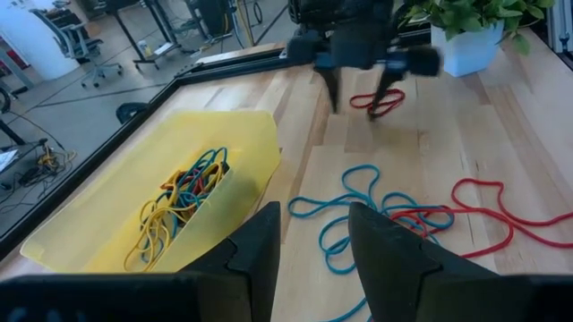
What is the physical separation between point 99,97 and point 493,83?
423.5 cm

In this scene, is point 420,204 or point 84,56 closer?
point 420,204

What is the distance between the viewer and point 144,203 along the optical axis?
405mm

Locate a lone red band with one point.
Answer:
(380, 101)

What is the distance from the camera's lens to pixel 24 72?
13.051 ft

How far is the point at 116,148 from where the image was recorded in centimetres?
56.4

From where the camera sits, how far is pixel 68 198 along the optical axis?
47.5cm

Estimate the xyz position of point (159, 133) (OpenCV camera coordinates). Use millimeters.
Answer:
(-189, -44, 422)

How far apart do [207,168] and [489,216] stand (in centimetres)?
30.5

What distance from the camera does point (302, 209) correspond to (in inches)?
12.37

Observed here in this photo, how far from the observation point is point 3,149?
2890mm

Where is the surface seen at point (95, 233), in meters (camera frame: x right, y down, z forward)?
(-0.239, 0.087, 0.355)

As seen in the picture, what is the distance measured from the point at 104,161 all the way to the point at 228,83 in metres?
0.296

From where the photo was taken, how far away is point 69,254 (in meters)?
0.330

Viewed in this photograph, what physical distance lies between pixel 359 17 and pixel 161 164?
1.089ft

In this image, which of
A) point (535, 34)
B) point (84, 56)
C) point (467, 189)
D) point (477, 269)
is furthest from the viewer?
point (84, 56)

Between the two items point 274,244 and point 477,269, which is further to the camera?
point 274,244

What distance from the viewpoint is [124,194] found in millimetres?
385
